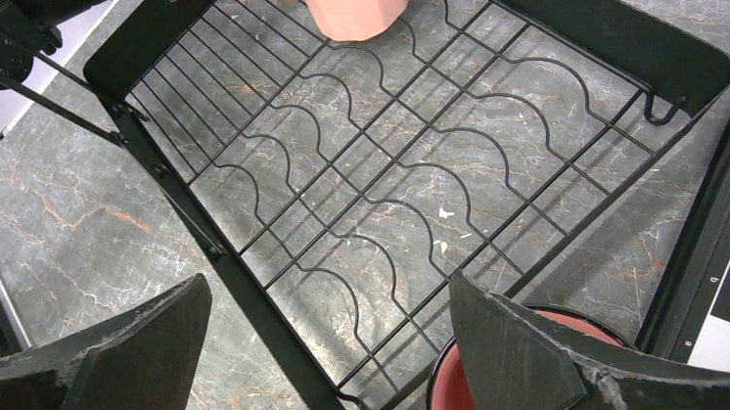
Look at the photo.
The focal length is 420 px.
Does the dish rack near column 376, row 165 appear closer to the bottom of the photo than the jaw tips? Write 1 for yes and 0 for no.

0

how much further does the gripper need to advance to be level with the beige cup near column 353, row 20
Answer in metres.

0.256 m

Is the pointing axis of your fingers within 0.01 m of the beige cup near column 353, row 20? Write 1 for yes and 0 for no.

0

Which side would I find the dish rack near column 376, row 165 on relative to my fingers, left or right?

right

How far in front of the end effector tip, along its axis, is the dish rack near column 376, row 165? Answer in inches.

6.8 in

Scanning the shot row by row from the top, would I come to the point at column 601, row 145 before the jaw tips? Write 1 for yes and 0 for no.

1

